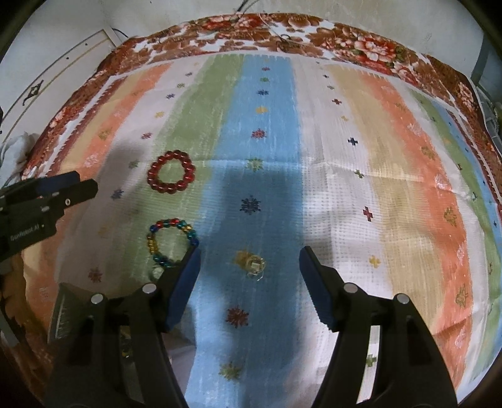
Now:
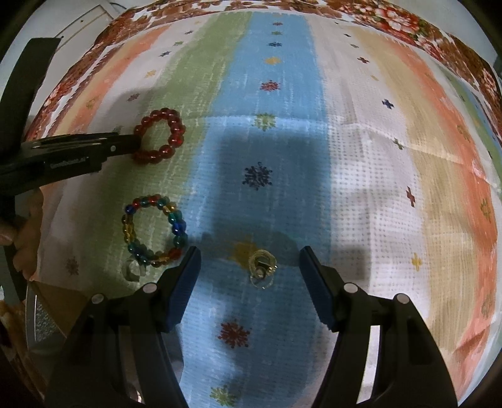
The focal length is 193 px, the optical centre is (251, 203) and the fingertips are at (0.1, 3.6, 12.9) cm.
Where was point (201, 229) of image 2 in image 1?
[211, 242]
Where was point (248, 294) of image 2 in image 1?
[246, 285]
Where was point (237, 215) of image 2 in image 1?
[237, 232]
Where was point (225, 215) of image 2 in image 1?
[228, 232]
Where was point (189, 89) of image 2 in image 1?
[195, 134]
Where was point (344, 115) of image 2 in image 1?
[314, 156]
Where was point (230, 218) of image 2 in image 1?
[232, 235]
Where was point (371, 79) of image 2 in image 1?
[341, 120]
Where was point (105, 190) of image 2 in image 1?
[130, 214]
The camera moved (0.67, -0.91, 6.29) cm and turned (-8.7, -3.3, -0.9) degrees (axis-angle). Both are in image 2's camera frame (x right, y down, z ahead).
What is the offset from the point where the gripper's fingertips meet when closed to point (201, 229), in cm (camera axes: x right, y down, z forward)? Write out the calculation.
Same point in image 1: (211, 242)
Lens distortion: small
With the camera's turn undone = (211, 242) rotated by (8.7, 3.3, 0.9) degrees = (223, 211)
Parallax in x = 223 - 201 = 22 px
Pixels from centre = 223 - 251 = -28 px
Depth = (focal length * move right - pixels from centre * move ahead) / parallax = (193 * 0.67 - (-28) * 6.29) / 22 = (129.31 - (-176.12)) / 22 = 305.43 / 22 = 13.9 cm
Right of the camera = (x - centre x) * depth / focal length = (201 - 251) * 13.9 / 193 = -3.6 cm
Down from the camera = (y - centre y) * depth / focal length = (229 - 203) * 13.9 / 193 = 1.9 cm
From the fingertips = (right, down, depth) - fingertips = (-3.6, 1.9, 13.9) - (0.1, 3.6, 12.9) = (-3.7, -1.7, 1.0) cm
If I closed now, would that point be between the fingertips? maybe
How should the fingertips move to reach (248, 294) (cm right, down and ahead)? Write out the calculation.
Same point in image 1: (246, 285)
Lens distortion: small
With the camera's turn undone = (246, 285) rotated by (8.7, 3.3, 0.9) degrees = (256, 252)
Parallax in y = 252 - 294 = -42 px
Pixels from centre = 252 - 203 = 49 px
Depth = (focal length * move down - pixels from centre * move ahead) / parallax = (193 * (-0.91) - 49 * 6.29) / (-42) = (-175.63 - 308.21) / (-42) = -483.84 / (-42) = 11.5 cm
Right of the camera ~ -0.2 cm
Down from the camera ~ 5.9 cm
From the fingertips = (right, down, depth) - fingertips = (-0.2, 5.9, 11.5) - (0.1, 3.6, 12.9) = (-0.3, 2.3, -1.4) cm
If I closed now, would that point be between the fingertips? maybe
